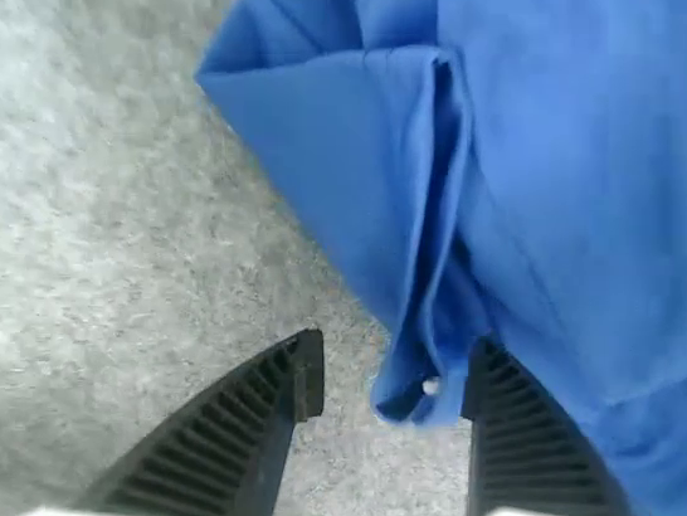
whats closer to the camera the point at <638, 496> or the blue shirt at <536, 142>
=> the blue shirt at <536, 142>
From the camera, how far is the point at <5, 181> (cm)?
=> ~16.3 cm
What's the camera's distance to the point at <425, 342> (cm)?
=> ~14.2 cm
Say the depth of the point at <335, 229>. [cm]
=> ~14.2 cm
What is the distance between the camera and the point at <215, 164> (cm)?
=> ~16.0 cm
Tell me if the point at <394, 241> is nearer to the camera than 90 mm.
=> no
